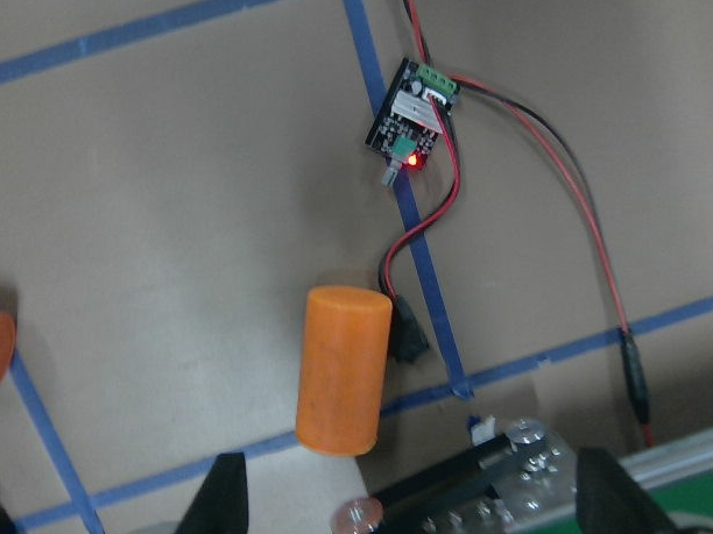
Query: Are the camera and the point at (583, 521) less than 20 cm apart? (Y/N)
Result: Y
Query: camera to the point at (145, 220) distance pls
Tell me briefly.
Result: I'd estimate 29.8 cm.
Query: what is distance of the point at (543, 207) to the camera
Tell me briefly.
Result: I'd estimate 30.9 cm.
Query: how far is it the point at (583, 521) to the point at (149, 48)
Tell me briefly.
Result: Just about 28.4 cm.
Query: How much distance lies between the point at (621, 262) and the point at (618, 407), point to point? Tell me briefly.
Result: Close to 9.3 cm.
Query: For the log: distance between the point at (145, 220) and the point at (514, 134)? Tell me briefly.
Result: The distance is about 21.0 cm.
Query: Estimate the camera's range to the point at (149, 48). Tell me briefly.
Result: It's about 28.2 cm away.
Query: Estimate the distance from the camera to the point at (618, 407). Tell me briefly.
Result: 33.4 cm.
